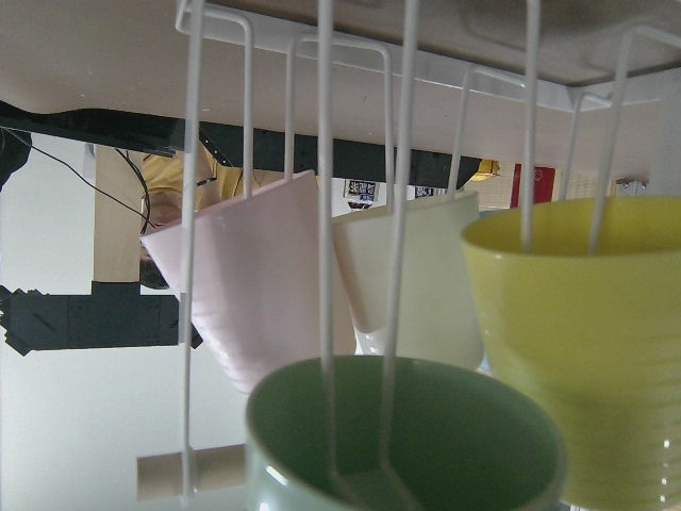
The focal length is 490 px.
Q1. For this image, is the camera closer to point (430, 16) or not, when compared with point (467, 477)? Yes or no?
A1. No

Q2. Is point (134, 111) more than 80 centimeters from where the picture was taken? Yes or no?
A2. No

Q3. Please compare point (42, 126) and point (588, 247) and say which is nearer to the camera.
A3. Point (588, 247)

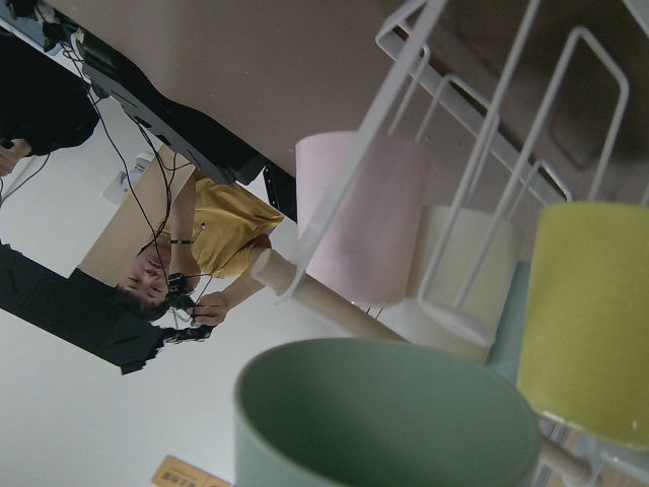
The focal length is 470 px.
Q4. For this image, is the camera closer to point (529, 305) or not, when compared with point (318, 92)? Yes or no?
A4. Yes

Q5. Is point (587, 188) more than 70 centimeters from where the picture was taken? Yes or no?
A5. No

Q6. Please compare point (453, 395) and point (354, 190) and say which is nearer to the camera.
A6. Point (453, 395)

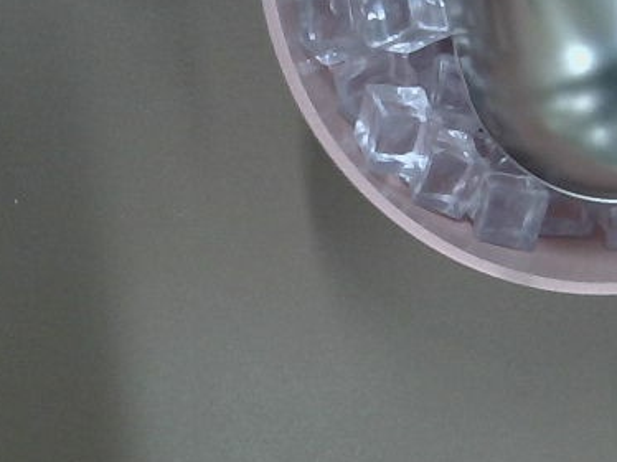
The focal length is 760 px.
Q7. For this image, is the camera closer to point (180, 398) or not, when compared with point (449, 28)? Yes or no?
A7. No

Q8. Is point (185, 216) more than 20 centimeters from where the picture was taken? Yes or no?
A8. Yes

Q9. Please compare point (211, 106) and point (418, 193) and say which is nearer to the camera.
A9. Point (418, 193)

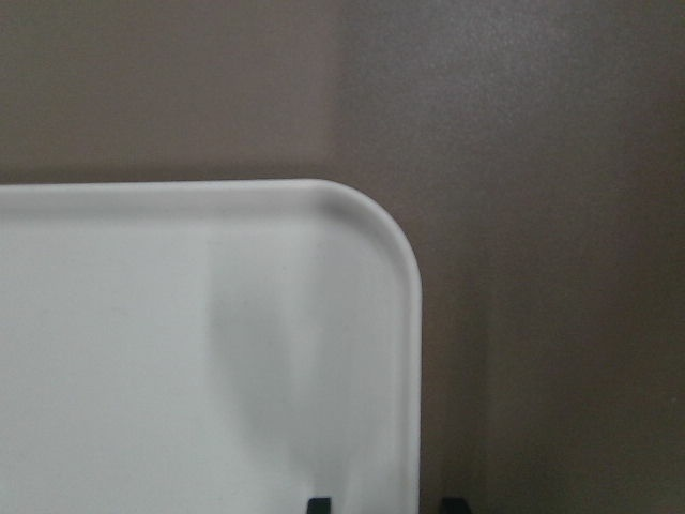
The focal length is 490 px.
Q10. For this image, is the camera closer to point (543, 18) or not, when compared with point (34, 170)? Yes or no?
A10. Yes

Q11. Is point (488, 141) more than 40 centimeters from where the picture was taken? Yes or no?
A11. No

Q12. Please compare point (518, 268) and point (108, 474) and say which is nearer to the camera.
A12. Point (518, 268)

